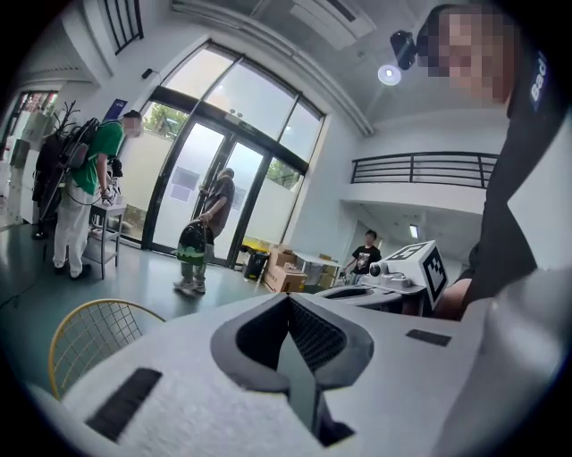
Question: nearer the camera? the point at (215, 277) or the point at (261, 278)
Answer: the point at (215, 277)

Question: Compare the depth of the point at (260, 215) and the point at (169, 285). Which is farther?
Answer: the point at (260, 215)

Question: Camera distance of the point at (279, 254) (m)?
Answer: 2.30 m

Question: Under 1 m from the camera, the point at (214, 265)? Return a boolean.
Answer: false

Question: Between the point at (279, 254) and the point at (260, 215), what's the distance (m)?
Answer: 0.86 m

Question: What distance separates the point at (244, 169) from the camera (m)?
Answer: 2.29 m

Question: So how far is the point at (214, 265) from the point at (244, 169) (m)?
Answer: 1.86 m

